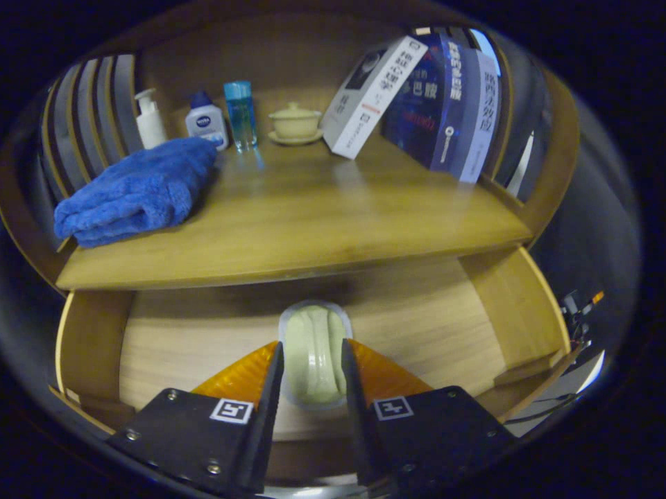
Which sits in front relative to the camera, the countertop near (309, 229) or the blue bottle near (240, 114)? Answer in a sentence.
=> The countertop is nearer.
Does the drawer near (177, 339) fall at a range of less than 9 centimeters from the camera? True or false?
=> false
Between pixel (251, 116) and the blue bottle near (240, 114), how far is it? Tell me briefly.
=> Best guess: 1.9 centimeters.
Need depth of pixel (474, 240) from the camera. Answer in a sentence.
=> Its depth is about 17.3 centimeters.
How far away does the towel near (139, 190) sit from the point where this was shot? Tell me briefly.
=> Maybe 12.7 centimeters.
